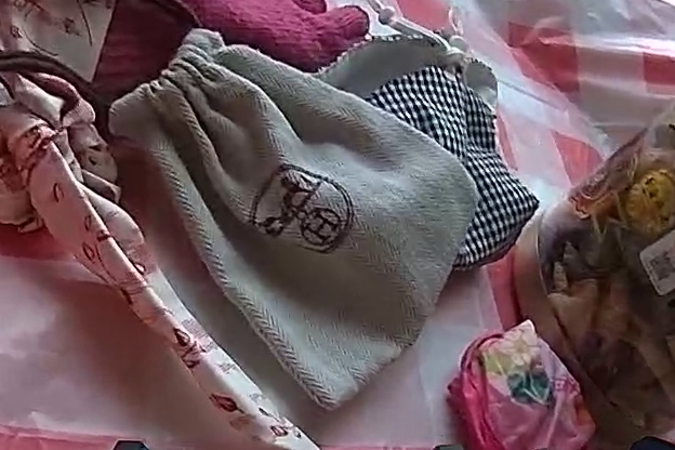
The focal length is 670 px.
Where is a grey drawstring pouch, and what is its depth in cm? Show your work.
Position in the image: (323, 215)
Endpoints: (176, 53), (424, 322)
Size in pixels = √((424 - 176)² + (322 - 53)²) = 366 px
Actual size ≈ 12.5 cm
Depth = focal length · actual size / size in pixels = 670 · 12.5 / 366 = 22.9 cm
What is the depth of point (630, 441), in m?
0.297
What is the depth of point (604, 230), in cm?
27.1
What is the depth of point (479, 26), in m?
0.464
